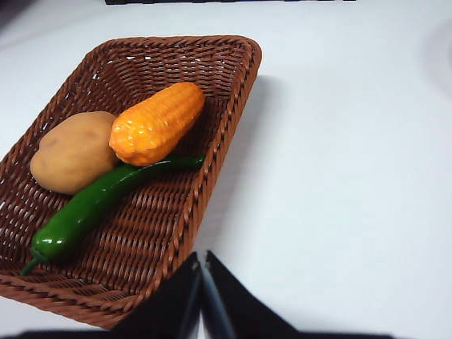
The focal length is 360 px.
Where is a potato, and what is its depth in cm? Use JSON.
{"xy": [73, 155], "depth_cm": 29.7}
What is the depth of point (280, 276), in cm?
27.2
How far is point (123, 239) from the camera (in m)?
0.301
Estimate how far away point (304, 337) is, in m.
0.057
